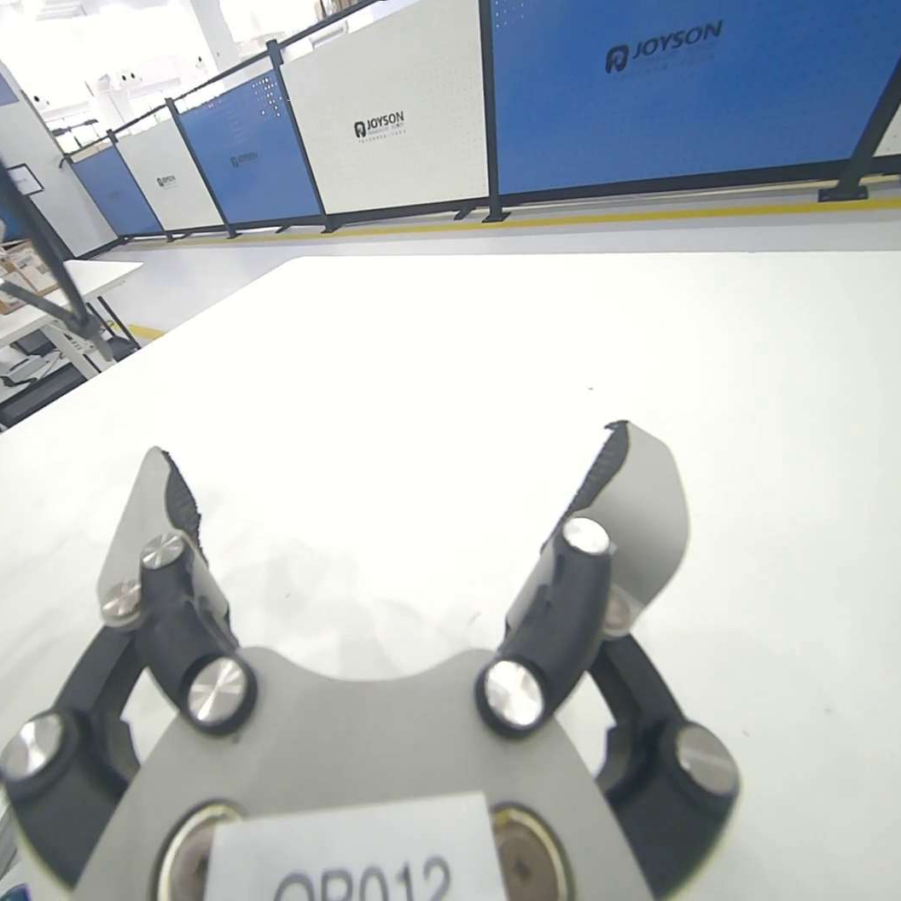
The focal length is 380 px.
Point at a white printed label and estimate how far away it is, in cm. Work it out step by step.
Position in the image: (431, 849)
Opposite edges: (212, 846), (494, 846)
Size in the image = 494 − 212 = 282 px
Actual size ≈ 3.3 cm
Depth = focal length × actual size / size in the image = 380 × 3.3 / 282 = 4.4 cm
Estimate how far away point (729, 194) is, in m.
1.422
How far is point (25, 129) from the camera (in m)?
3.160
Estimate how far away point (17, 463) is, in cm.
37.5
